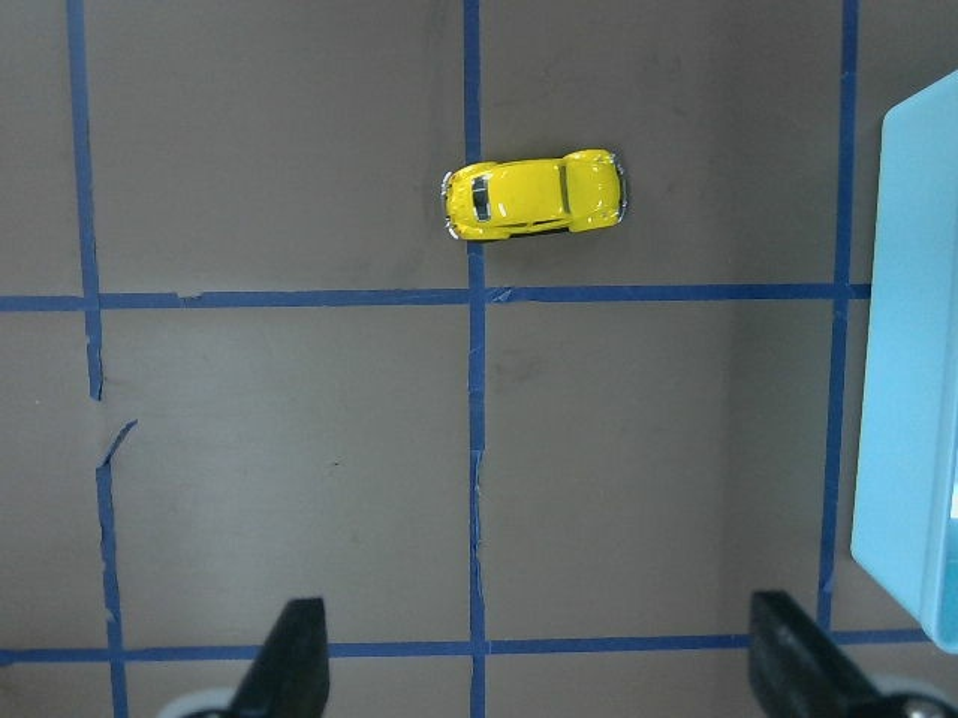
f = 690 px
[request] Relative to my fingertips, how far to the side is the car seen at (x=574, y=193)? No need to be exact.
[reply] 4 centimetres right, roughly.
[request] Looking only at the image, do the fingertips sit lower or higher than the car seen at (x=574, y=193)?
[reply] In the image, the fingertips appear lower than the car seen at (x=574, y=193).
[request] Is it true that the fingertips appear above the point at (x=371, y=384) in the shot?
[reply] No.
